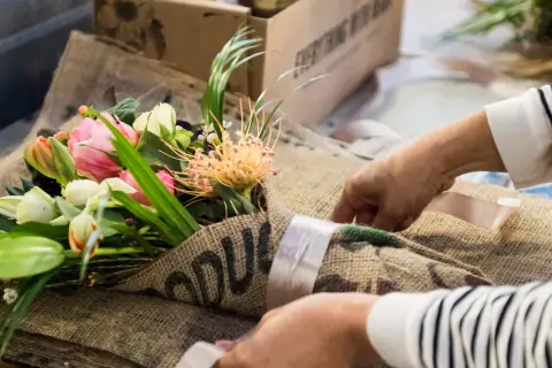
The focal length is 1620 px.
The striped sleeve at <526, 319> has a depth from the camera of 4.5 ft.
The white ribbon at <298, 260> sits 5.1 ft from the camera.
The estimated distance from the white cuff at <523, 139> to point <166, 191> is 1.2 ft.
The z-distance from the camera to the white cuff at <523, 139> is 5.4 ft.
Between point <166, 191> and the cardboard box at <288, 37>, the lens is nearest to point <166, 191>.
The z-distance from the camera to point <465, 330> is 4.6 ft.
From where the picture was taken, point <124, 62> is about 6.3 ft away.
